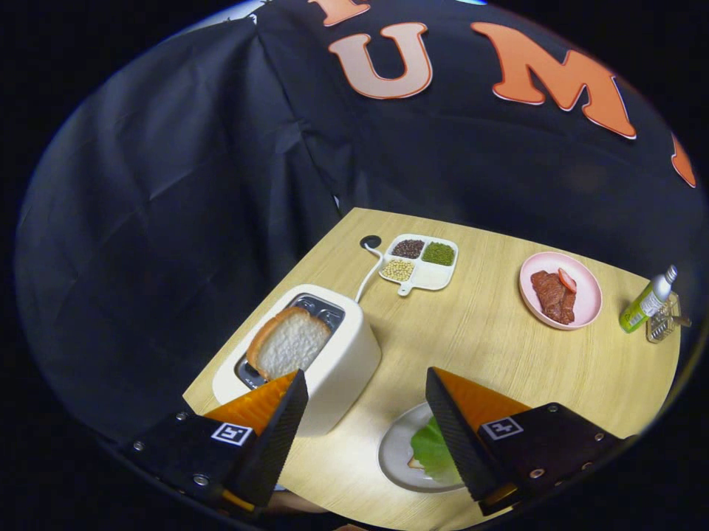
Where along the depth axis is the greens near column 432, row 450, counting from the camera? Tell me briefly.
21.2 centimeters or so.
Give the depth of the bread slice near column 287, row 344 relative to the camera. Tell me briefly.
Its depth is about 24.0 centimeters.
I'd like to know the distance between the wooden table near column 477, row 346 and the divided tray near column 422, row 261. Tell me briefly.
That's roughly 23.4 centimeters.
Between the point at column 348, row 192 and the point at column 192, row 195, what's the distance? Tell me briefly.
62.3 centimeters
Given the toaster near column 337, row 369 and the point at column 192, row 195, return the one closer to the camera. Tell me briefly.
Should be the toaster near column 337, row 369.
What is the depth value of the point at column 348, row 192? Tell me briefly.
Looks like 98.4 centimeters.
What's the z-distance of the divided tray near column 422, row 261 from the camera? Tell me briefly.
Around 50.0 centimeters.
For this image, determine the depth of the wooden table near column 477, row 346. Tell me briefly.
I'd estimate 34.3 centimeters.
